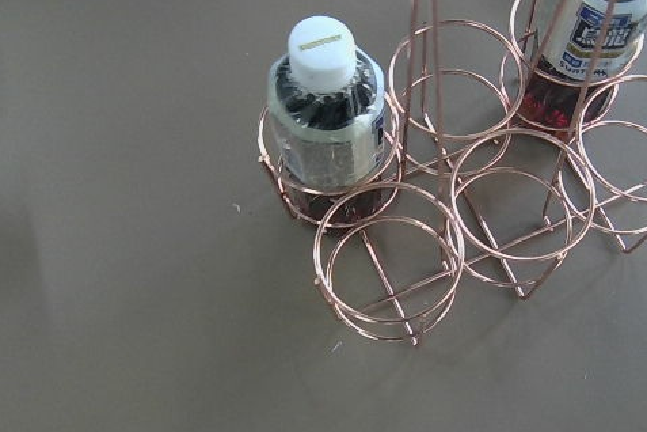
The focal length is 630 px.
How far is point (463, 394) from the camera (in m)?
0.452
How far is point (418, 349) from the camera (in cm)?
46.1
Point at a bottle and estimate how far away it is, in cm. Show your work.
Pixel: (324, 99)
Endpoints: (269, 120), (383, 116)
Apparent size = sqrt((383 - 269)^2 + (120 - 116)^2) = 114 px
Actual size: about 5.8 cm
Distance = focal length * actual size / apparent size = 630 * 5.8 / 114 = 32.1 cm
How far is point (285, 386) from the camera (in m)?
0.453
